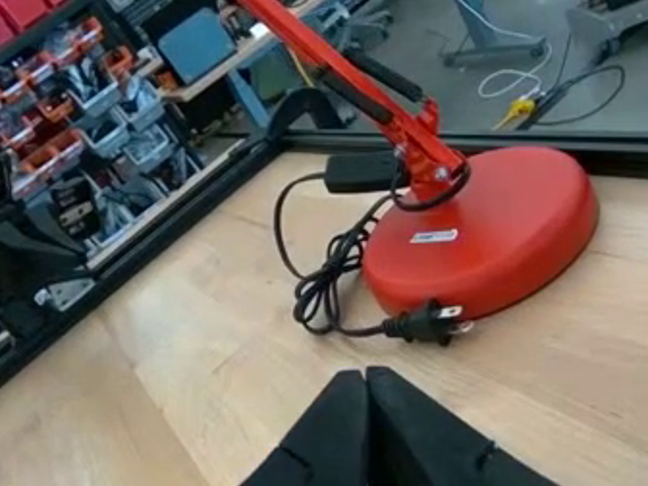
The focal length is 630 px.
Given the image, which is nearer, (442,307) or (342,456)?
(342,456)

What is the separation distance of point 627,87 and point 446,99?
0.882 meters

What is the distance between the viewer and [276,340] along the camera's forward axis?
0.442m

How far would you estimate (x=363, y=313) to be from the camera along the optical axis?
410mm

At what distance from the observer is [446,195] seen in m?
0.381

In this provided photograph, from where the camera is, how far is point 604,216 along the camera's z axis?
36.1 cm

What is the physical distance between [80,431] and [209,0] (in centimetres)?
218.5

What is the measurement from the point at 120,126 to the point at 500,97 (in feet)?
5.085

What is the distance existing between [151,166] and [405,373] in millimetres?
2107

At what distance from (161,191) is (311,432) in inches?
92.68

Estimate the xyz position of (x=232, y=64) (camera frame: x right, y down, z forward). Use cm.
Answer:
(-33.9, -65.1, 232.2)

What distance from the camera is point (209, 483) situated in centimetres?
35.1

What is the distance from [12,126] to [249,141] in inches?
65.82

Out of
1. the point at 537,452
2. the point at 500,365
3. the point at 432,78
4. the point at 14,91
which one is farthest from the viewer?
the point at 432,78

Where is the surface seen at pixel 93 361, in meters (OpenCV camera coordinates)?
(-0.224, 0.115, 0.589)

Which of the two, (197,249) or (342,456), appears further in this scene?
(197,249)

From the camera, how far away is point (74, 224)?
22.89 inches

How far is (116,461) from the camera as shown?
1.387 ft

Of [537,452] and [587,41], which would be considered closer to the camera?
[537,452]

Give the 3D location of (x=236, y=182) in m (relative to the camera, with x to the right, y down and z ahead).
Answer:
(-0.109, -0.074, 0.775)

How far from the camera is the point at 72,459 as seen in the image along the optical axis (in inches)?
18.11

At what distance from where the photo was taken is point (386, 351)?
36.6 centimetres

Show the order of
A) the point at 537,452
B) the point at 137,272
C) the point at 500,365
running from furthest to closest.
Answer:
1. the point at 137,272
2. the point at 500,365
3. the point at 537,452
